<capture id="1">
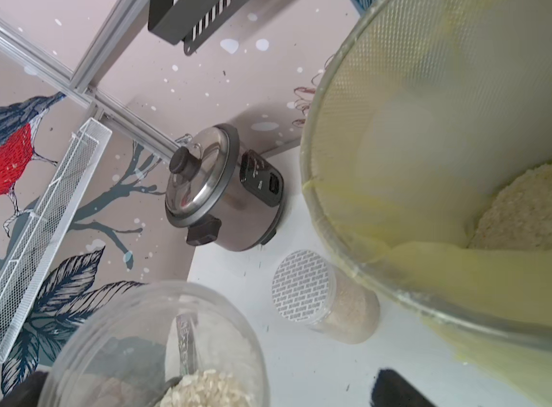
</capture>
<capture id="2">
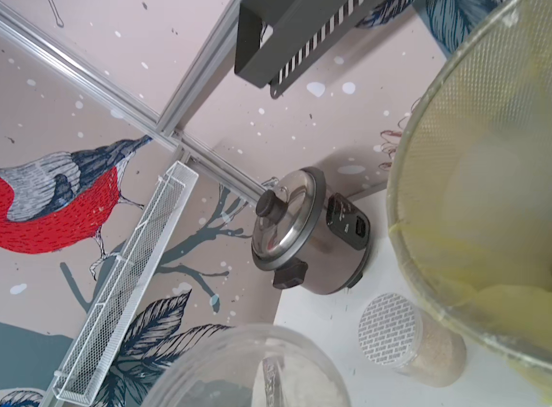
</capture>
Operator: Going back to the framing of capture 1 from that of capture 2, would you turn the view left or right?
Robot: Right.
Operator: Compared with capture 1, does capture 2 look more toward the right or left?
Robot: Left.
